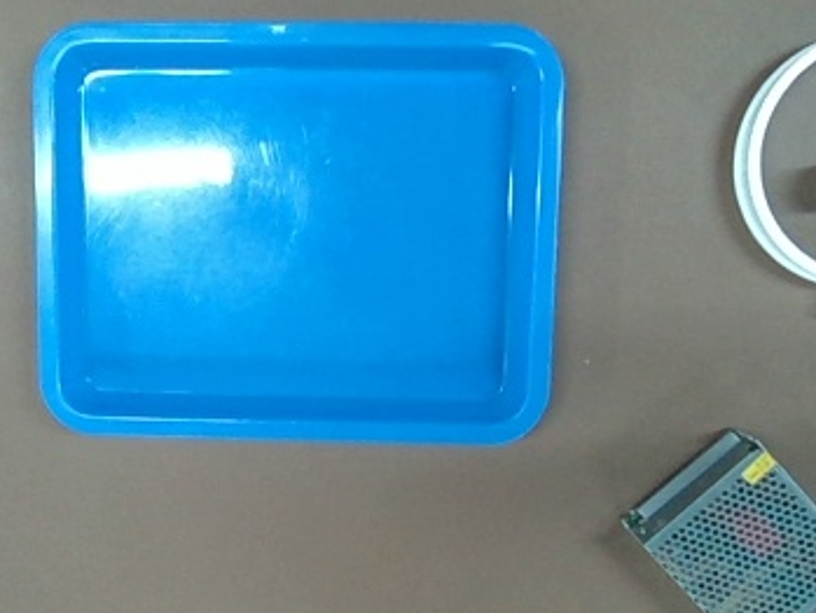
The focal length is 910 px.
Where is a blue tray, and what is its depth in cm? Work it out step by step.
Location: (298, 218)
Edge pixels: (38, 233), (555, 233)
Span in pixels = 555 - 38 = 517 px
True span ≈ 33.1 cm
Distance = focal length * true span / span in pixels = 910 * 33.1 / 517 = 58.3 cm
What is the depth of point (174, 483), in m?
0.632
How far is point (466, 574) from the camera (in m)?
0.633
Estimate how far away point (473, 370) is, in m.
0.615
